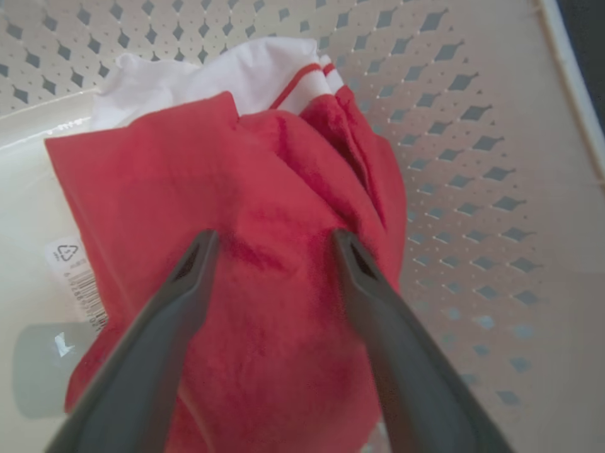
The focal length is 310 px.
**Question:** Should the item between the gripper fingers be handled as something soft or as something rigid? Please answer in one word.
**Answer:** Soft

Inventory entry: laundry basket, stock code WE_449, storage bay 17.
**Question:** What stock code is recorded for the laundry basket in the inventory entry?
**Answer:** The recorded stock code is WE_449.

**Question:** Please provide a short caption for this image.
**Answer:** Red cloth in a perforated basket

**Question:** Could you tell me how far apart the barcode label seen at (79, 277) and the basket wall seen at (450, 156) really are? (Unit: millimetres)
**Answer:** 183 mm

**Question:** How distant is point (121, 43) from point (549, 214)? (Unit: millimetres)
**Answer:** 182 mm

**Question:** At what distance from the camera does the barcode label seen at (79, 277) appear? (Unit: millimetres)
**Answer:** 152 mm

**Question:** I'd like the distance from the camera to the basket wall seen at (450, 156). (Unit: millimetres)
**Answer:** 120 mm

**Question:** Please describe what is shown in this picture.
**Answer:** Two dark gripper fingers are positioned over a red piece of fabric, with some white fabric behind it, inside a pale perforated plastic basket.

